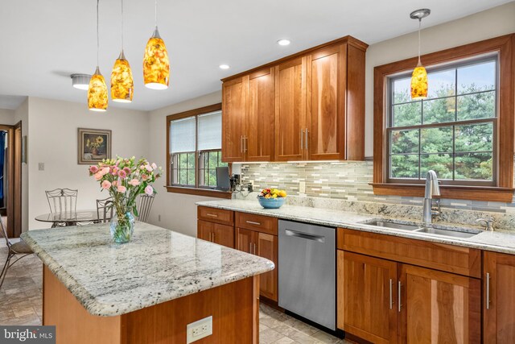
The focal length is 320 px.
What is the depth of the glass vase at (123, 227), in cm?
181.4
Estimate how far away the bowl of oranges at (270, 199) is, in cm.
333.4
